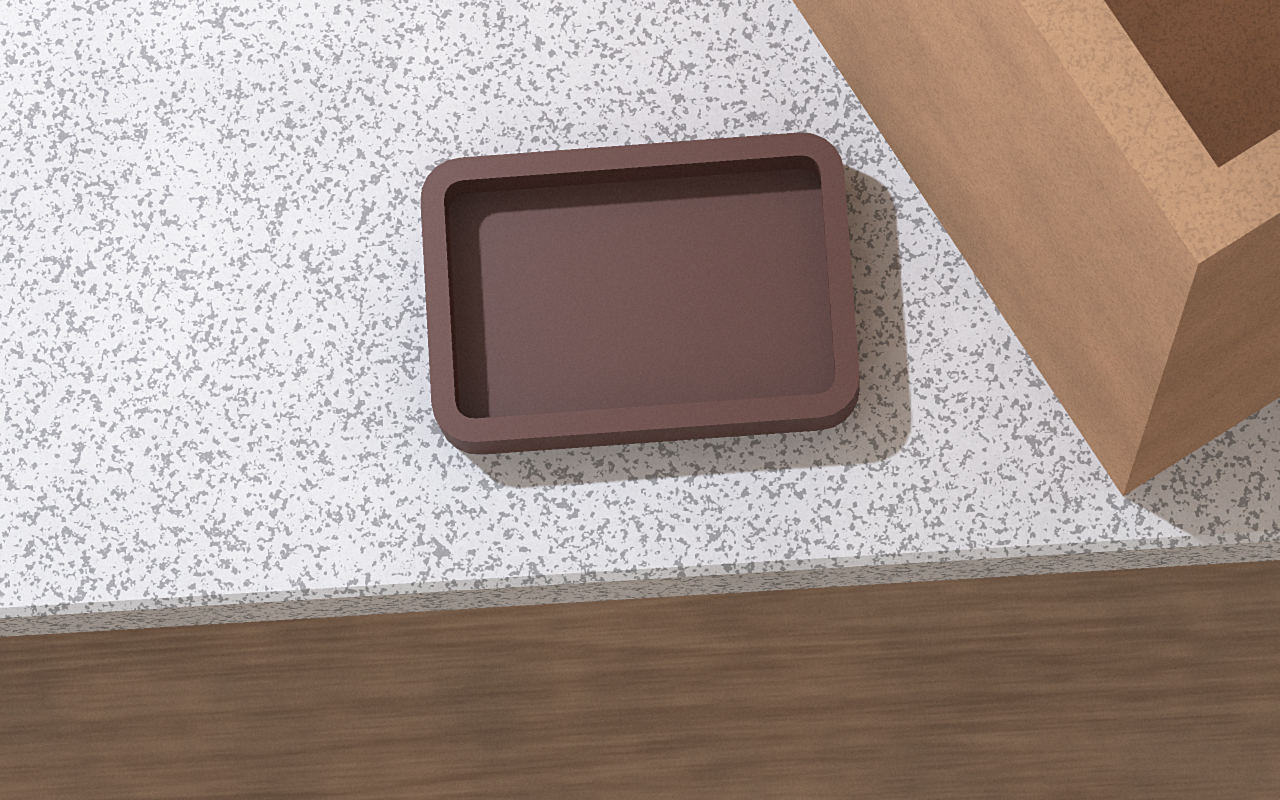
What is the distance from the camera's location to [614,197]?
968mm

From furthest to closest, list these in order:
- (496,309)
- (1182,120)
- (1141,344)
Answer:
1. (496,309)
2. (1141,344)
3. (1182,120)

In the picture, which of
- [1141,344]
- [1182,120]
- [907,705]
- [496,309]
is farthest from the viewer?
[907,705]

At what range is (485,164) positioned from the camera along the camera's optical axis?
95.9cm

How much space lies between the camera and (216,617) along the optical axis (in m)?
0.976

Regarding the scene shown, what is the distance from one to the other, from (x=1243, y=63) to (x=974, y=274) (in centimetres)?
7.6

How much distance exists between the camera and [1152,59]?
3.176ft

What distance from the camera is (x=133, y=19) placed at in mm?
985

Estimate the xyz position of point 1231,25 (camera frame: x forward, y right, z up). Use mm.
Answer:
(969, 131, 83)

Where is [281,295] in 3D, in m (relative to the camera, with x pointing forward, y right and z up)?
(0.970, -0.080, 0.023)

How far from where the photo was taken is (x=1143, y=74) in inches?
29.27

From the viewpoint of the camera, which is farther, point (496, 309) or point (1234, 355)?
point (496, 309)

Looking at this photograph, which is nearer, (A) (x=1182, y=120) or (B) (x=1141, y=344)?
(A) (x=1182, y=120)

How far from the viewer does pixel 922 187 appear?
3.152 feet

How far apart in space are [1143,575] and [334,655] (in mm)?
320

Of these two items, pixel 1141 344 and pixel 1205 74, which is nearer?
pixel 1141 344

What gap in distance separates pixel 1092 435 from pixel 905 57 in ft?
0.346

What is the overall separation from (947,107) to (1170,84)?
0.109 meters

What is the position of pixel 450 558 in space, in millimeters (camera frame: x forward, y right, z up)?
(957, -42, -35)

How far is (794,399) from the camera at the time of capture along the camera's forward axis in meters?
0.945

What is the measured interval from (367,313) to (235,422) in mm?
38

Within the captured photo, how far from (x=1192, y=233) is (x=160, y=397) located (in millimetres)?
305

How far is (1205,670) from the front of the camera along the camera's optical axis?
1.705 m
